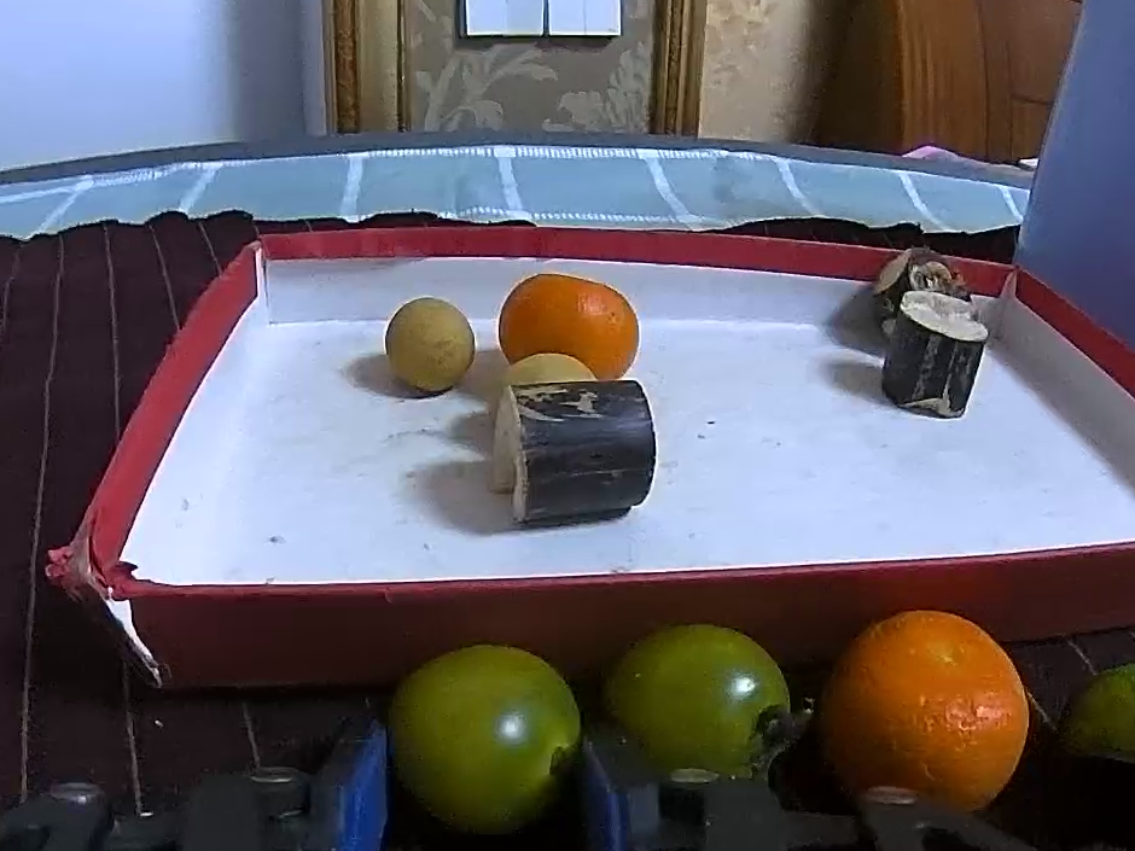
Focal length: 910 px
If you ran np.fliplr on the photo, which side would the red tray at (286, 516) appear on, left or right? right
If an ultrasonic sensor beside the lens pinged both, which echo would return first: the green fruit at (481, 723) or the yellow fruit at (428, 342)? the green fruit
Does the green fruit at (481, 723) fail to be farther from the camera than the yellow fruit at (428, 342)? yes
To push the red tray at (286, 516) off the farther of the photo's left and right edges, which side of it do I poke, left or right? left
